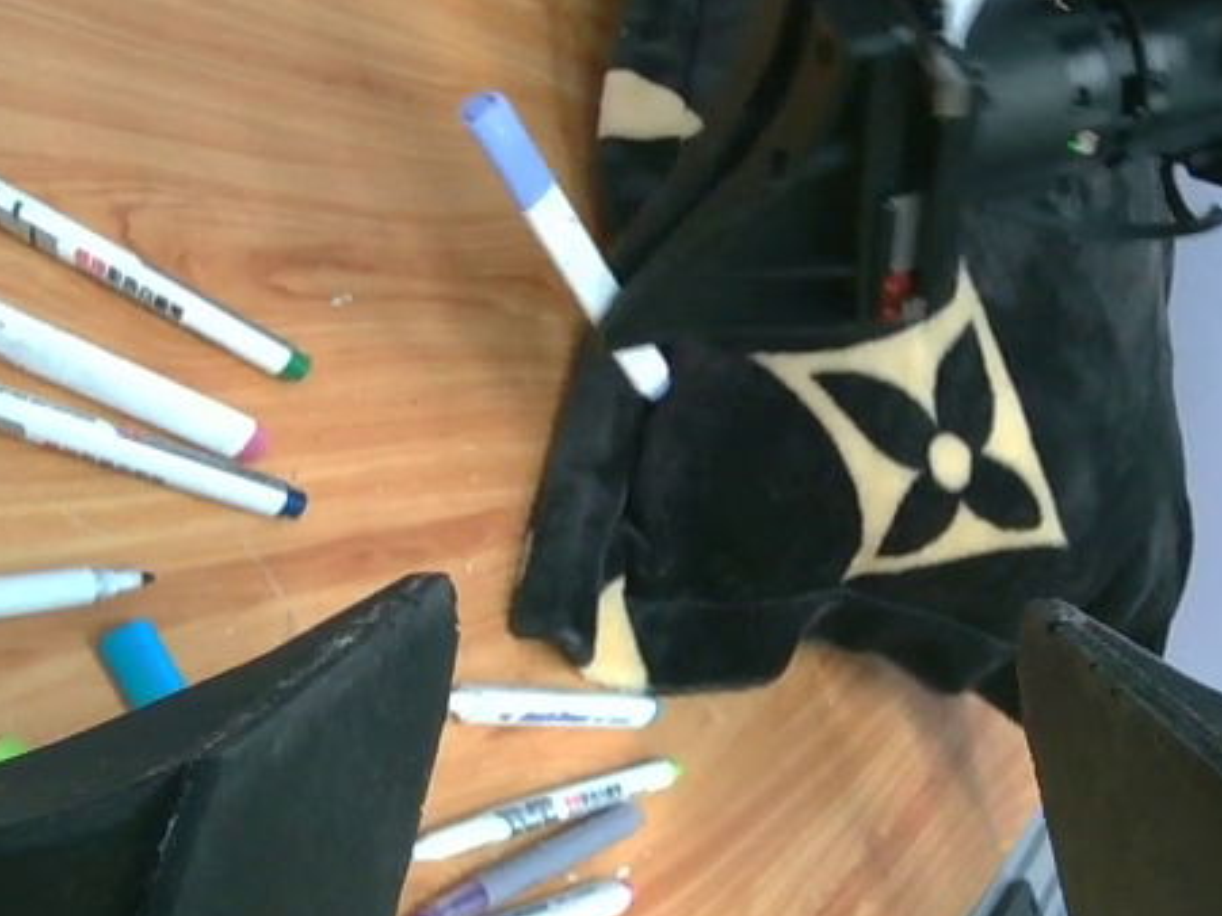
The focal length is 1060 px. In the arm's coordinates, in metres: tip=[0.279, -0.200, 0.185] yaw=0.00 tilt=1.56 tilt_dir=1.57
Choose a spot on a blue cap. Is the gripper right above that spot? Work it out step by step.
Blue cap: pixel (489, 112)
Spot straight below the gripper: (97, 854)
Gap right in the picture ≈ -0.027 m, after correcting for the viewing angle (in raw pixels, the point is right of the landing spot)
Gap up in the picture ≈ 0.150 m
Picture right, in the arm's axes = (cos(yaw), sin(yaw)) = (cos(0.00), sin(0.00)) = (1.000, 0.000)
Picture up, in the arm's axes = (-sin(yaw), cos(yaw)) = (0.000, 1.000)
Move = gap right × picture right + gap up × picture up = -0.027 × (1.000, 0.000) + 0.150 × (0.000, 1.000) = (-0.027, 0.150) m
Goal = tip + move = (0.279, -0.200) + (-0.027, 0.150) = (0.252, -0.050) m
Length of the move = √((-0.027)² + 0.150²) = 0.152 m
Lined up (within 0.02 m)? 0.152 ≥ 0.02, so no
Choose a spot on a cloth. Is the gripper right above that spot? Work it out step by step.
Cloth: pixel (873, 491)
Spot straight below the gripper: (97, 854)
Gap right in the picture ≈ 0.185 m
Gap up in the picture ≈ 0.180 m
Picture right, in the arm's axes = (cos(yaw), sin(yaw)) = (cos(0.00), sin(0.00)) = (1.000, 0.000)
Picture up, in the arm's axes = (-sin(yaw), cos(yaw)) = (0.000, 1.000)
Move = gap right × picture right + gap up × picture up = 0.185 × (1.000, 0.000) + 0.180 × (0.000, 1.000) = (0.185, 0.180) m
Goal = tip + move = (0.279, -0.200) + (0.185, 0.180) = (0.464, -0.020) m
Length of the move = √(0.185² + 0.180²) = 0.258 m
Lined up (within 0.02 m)? 0.258 ≥ 0.02, so no
